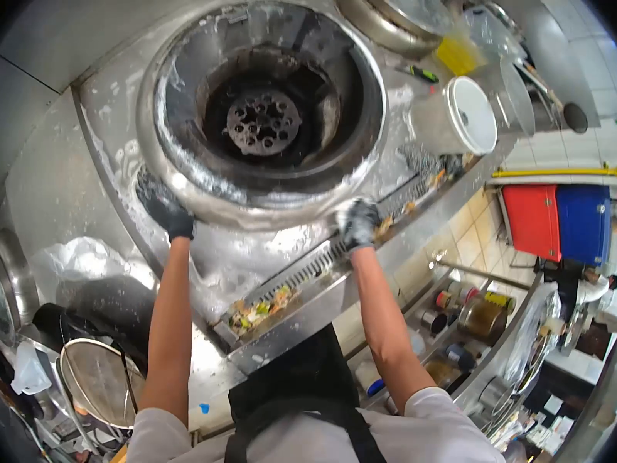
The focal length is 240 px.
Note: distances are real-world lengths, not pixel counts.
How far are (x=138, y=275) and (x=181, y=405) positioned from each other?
0.285m

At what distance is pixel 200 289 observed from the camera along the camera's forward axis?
0.493 metres

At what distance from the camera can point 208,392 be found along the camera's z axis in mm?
1284

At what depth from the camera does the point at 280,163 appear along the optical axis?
2.313ft

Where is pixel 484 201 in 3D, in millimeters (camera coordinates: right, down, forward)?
(1654, -292, 1762)

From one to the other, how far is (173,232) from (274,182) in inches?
8.85

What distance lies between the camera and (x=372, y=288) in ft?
1.371

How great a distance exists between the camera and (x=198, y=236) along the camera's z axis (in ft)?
1.592

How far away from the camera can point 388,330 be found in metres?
0.379

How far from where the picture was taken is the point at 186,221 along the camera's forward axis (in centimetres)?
40.6

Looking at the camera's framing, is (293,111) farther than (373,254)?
Yes

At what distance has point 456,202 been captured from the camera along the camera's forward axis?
0.597 metres

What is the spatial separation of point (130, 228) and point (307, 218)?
1.274 ft

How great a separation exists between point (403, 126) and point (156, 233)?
682mm

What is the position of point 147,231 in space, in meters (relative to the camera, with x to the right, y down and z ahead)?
(-0.354, -0.003, 0.432)

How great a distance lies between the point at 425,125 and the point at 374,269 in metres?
0.415

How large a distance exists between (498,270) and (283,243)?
8.346 ft

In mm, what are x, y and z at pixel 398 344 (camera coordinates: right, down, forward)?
(160, 198, 364)

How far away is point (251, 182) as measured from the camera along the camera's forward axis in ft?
1.194
